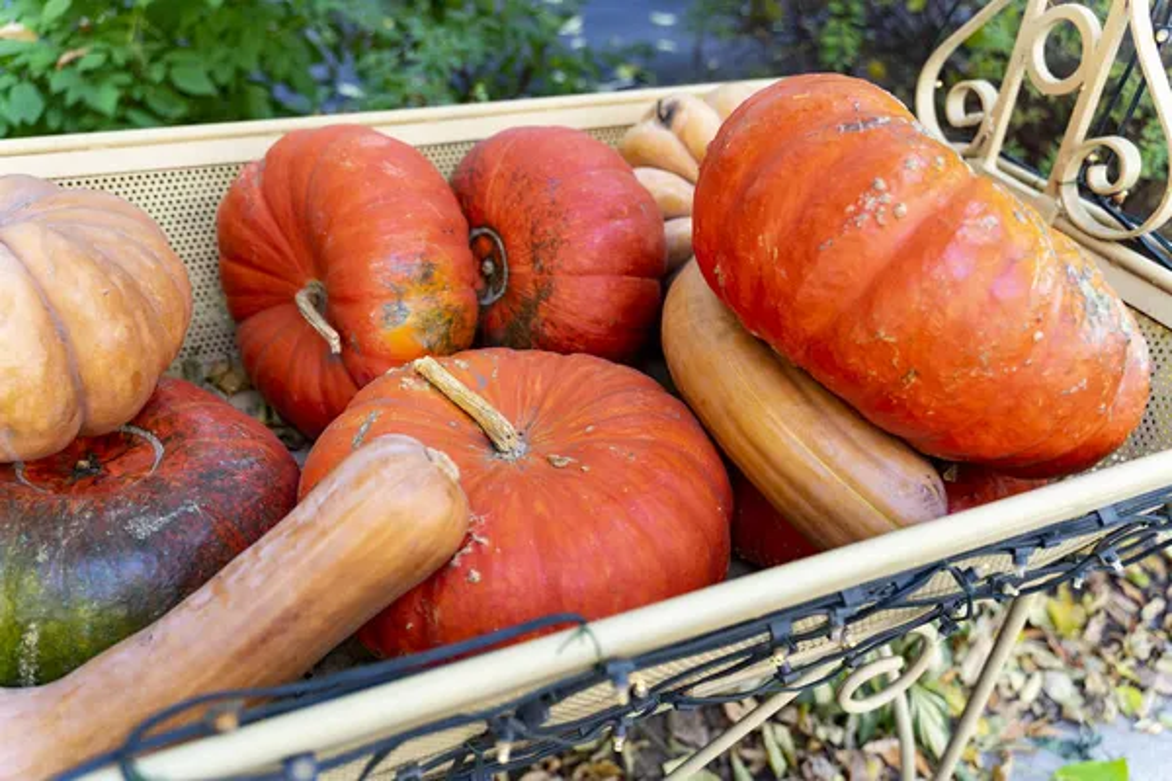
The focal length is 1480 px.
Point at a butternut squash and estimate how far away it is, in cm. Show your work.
Position in the image: (792, 428)
Edge pixels: (665, 313), (903, 526)
Size in the image = √((903 - 665)² + (526 - 313)²) = 319 px
True size ≈ 22.3 cm
Depth = focal length × true size / size in the image = 1480 × 22.3 / 319 = 103.5 cm
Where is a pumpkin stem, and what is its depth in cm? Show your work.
Position in the image: (473, 407)
Edge pixels: (418, 358), (524, 453)
Size in the image = √((524 - 418)² + (453 - 358)²) = 142 px
True size ≈ 9.9 cm
Depth = focal length × true size / size in the image = 1480 × 9.9 / 142 = 103.2 cm
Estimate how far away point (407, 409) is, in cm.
103.7
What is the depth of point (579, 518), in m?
0.970
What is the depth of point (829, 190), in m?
0.960
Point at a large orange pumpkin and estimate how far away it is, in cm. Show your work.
Position in the image: (913, 282)
Edge pixels: (717, 137), (1124, 438)
Size in the image = √((1124 - 717)² + (438 - 137)²) = 506 px
True size ≈ 32.8 cm
Depth = focal length × true size / size in the image = 1480 × 32.8 / 506 = 95.9 cm
